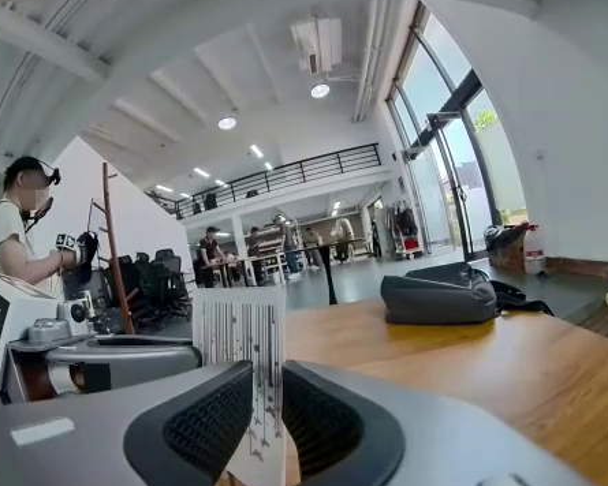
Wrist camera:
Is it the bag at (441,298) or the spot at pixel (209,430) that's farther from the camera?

The bag at (441,298).

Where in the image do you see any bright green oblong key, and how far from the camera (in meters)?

The camera can't see the bright green oblong key from here.

